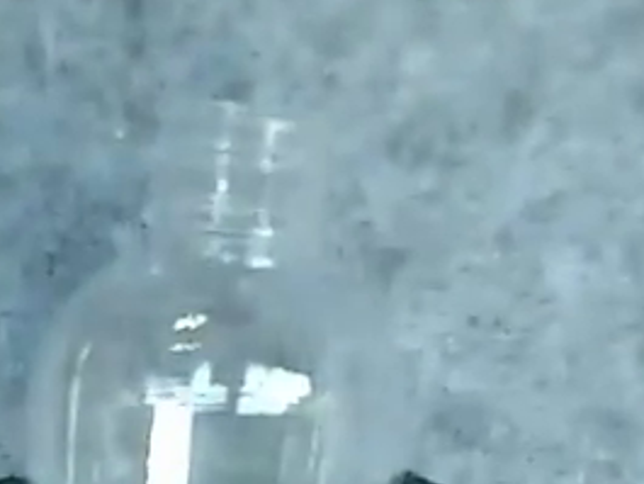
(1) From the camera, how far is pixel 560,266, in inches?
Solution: Its depth is about 5.4 in.
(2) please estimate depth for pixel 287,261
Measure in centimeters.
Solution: The camera is 12.9 cm from pixel 287,261.
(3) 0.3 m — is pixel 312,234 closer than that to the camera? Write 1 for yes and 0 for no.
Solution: 1
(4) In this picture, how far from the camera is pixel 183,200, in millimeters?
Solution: That's 129 mm.
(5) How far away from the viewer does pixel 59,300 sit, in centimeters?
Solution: It's about 13.0 cm away.
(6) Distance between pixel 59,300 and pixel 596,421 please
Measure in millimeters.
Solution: About 70 mm, straight-line.
